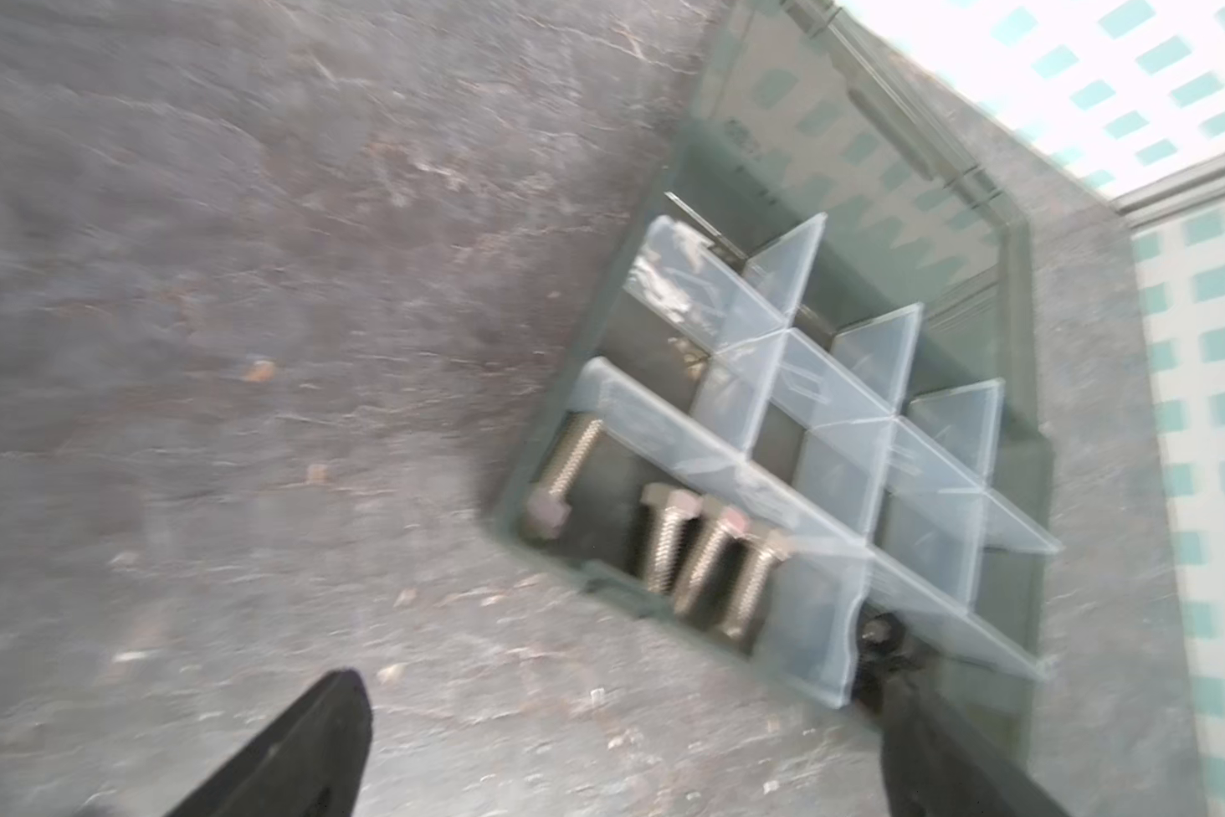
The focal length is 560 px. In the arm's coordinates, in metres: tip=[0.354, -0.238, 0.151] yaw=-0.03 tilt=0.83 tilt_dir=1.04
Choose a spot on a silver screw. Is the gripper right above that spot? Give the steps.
Silver screw: pixel (721, 517)
Where the gripper would land: (440, 612)
Offset right in the image ≈ 0.115 m
Offset up in the image ≈ 0.034 m
Image right, in the arm's axes = (cos(yaw), sin(yaw)) = (cos(-0.03), sin(-0.03)) = (1.000, -0.030)
Image up, in the arm's axes = (-sin(yaw), cos(yaw)) = (0.030, 1.000)
Move = offset right · image right + offset up · image up = 0.115 · (1.000, -0.030) + 0.034 · (0.030, 1.000) = (0.116, 0.031) m
Goal = tip + move = (0.354, -0.238) + (0.116, 0.031) = (0.470, -0.207) m
Length of the move = √(0.116² + 0.031²) = 0.120 m
Lined up (within 0.02 m)? 0.120 ≥ 0.02, so no
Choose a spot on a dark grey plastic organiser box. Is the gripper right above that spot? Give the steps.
Dark grey plastic organiser box: pixel (800, 364)
Where the gripper would land: (440, 612)
Offset right in the image ≈ 0.148 m
Offset up in the image ≈ 0.100 m
Image right, in the arm's axes = (cos(yaw), sin(yaw)) = (cos(-0.03), sin(-0.03)) = (1.000, -0.030)
Image up, in the arm's axes = (-sin(yaw), cos(yaw)) = (0.030, 1.000)
Move = offset right · image right + offset up · image up = 0.148 · (1.000, -0.030) + 0.100 · (0.030, 1.000) = (0.151, 0.096) m
Goal = tip + move = (0.354, -0.238) + (0.151, 0.096) = (0.505, -0.142) m
Length of the move = √(0.151² + 0.096²) = 0.179 m
Lined up (within 0.02 m)? 0.179 ≥ 0.02, so no
